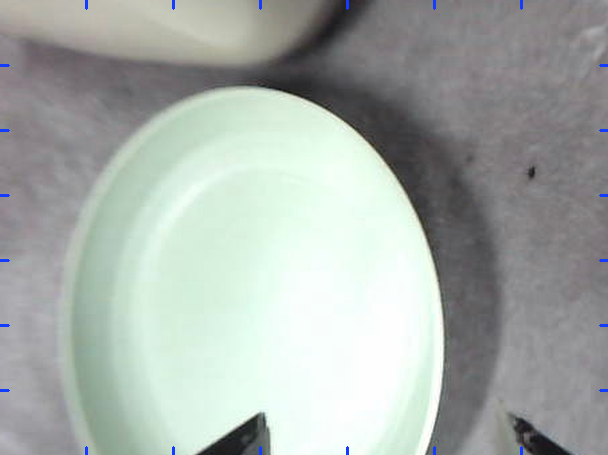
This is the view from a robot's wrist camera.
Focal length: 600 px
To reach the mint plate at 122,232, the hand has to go left.
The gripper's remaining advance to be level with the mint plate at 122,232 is 16.0 cm.
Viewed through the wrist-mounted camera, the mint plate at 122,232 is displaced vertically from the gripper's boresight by 0.5 cm up.
